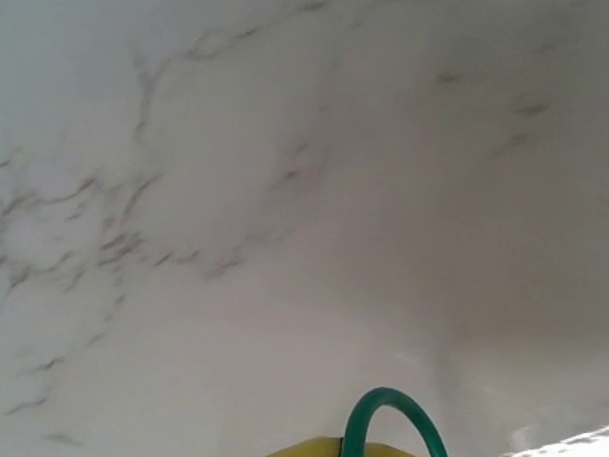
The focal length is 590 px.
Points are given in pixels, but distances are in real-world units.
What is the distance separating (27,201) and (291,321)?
7.1 centimetres

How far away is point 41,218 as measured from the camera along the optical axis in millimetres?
143

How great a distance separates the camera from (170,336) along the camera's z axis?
0.447 feet

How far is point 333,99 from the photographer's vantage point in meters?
0.11

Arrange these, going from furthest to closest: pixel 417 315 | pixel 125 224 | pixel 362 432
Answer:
pixel 125 224 → pixel 417 315 → pixel 362 432

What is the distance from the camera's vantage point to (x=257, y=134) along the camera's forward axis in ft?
0.39

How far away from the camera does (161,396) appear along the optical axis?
0.14 metres

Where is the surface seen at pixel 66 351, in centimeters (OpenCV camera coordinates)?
(-5.9, 3.1, 15.0)

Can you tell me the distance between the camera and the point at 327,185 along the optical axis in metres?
0.11

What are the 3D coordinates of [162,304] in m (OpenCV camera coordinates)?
(-0.032, 0.017, 0.135)

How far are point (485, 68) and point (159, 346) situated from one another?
0.09 m

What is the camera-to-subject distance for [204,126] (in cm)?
12.1

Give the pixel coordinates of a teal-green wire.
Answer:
(383, 399)

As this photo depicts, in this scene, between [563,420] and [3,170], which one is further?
[3,170]

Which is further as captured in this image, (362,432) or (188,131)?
(188,131)

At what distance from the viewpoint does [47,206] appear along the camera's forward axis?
142 mm

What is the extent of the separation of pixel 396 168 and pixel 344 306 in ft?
0.10

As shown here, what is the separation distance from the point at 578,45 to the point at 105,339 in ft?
0.39
